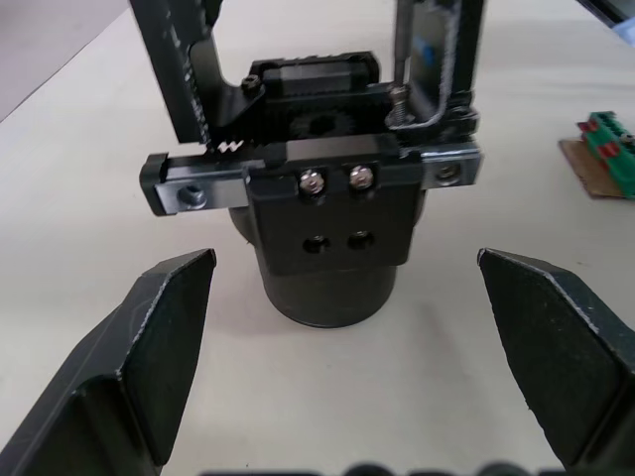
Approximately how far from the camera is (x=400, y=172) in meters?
0.076

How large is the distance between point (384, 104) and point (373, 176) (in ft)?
0.112

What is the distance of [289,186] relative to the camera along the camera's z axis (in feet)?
0.250

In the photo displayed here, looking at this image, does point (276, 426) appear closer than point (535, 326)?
No

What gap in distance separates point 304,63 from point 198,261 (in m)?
0.061

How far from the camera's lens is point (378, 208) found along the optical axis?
0.266 ft

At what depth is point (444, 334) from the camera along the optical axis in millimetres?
128

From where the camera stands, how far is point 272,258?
0.088 m

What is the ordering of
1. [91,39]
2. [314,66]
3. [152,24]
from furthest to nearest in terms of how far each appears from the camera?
[91,39] → [314,66] → [152,24]

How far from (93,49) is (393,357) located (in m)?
0.339

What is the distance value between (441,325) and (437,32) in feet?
0.297

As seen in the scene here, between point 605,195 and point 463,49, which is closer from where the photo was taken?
point 463,49

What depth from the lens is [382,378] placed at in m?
0.119

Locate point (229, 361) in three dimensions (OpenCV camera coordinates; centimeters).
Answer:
(-2.8, 4.0, 12.6)

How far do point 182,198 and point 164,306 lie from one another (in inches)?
1.01

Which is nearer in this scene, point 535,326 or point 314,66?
point 535,326

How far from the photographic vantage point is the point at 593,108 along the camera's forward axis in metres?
0.212

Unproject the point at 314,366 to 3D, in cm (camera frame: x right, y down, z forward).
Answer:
(-0.1, 4.1, 12.3)

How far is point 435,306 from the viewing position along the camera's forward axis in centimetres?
13.5

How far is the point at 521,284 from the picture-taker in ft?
0.266

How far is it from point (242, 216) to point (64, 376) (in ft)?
0.161

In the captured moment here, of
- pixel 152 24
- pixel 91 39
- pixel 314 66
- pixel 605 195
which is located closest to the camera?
pixel 152 24

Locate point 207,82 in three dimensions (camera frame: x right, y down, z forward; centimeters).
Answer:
(-2.3, -3.2, 8.1)
